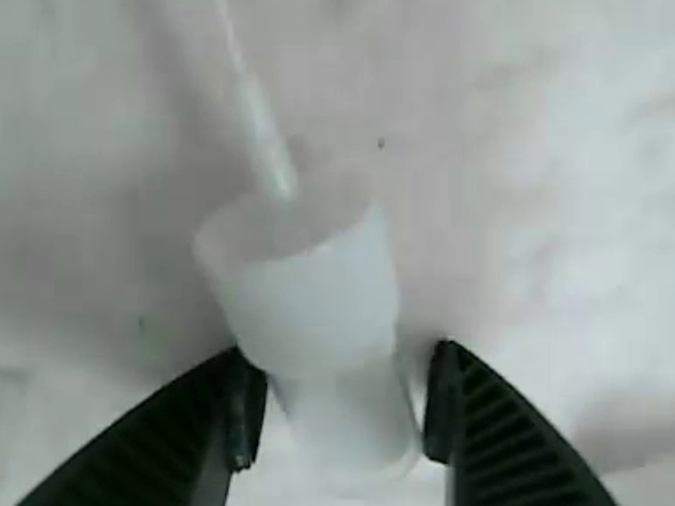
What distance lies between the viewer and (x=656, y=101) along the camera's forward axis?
0.431ft

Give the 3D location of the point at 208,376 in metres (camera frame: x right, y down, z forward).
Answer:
(-0.021, 0.020, 0.127)

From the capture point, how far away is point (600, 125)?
131mm

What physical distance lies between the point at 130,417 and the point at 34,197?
0.04 m

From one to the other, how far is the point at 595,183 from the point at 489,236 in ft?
0.06

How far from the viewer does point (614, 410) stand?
0.15m

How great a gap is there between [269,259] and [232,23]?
0.113 feet

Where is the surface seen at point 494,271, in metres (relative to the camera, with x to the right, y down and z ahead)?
(0.028, 0.003, 0.139)

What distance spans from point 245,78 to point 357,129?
0.063ft

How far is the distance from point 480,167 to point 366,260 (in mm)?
27

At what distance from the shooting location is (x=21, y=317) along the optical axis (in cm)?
12.8

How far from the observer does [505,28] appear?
0.402 ft

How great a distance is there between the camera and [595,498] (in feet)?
0.32

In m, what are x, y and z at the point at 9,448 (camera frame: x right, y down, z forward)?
(-0.057, 0.034, 0.136)

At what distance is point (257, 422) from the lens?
13.1 centimetres

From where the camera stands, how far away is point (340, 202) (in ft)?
0.39

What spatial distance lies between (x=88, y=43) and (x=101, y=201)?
2.4 cm

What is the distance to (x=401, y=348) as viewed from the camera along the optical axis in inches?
5.61
